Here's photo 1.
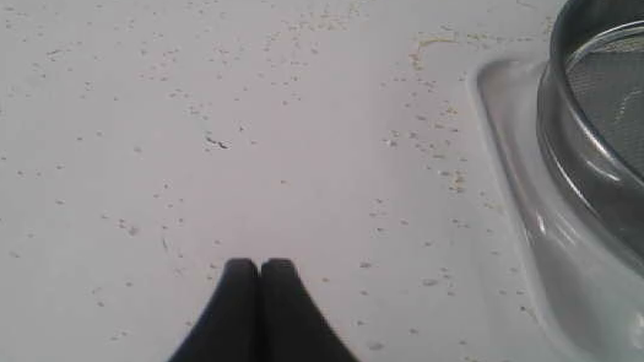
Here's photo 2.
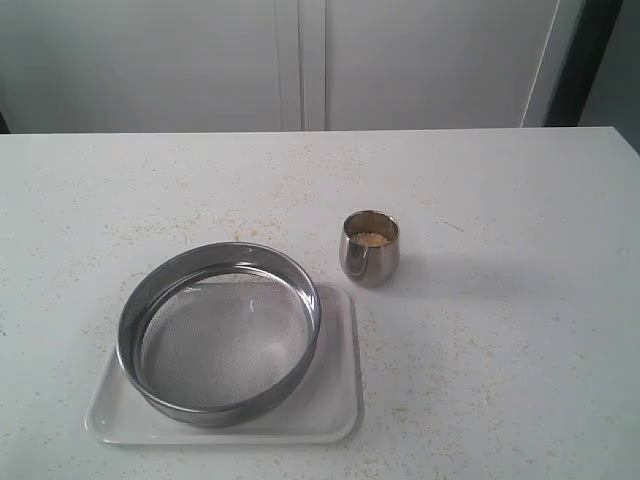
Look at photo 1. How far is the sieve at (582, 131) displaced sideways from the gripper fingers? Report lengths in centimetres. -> For the sieve at (582, 131): 13.3 centimeters right.
